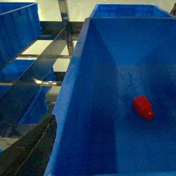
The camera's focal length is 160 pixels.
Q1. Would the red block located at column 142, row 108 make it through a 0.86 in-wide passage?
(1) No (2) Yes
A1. 1

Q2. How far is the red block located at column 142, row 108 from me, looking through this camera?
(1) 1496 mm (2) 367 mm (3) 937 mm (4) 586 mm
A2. 2

